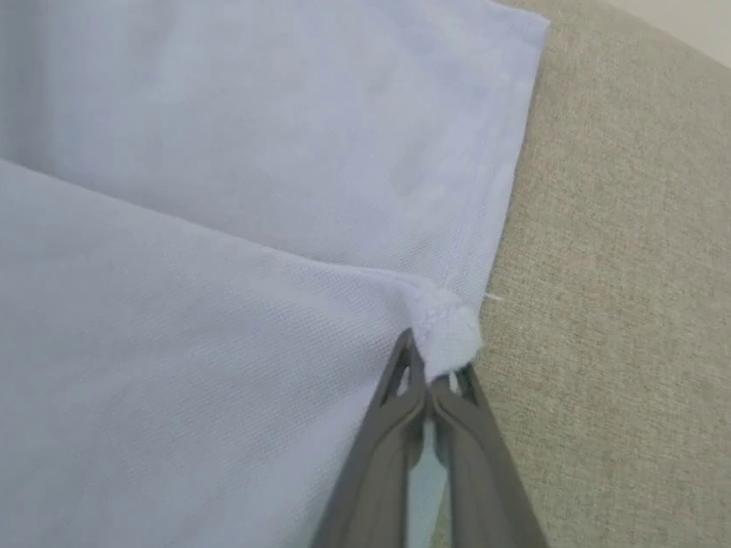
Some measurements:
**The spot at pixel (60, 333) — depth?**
0.119 m

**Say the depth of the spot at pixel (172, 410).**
0.116 m

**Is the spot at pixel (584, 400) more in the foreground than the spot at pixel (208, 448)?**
No

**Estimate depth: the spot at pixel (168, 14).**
0.169 m

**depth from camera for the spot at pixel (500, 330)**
0.147 m

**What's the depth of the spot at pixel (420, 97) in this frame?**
0.177 m

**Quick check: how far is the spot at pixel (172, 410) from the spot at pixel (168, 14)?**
0.144 m

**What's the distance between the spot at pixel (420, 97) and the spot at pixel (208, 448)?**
0.149 m

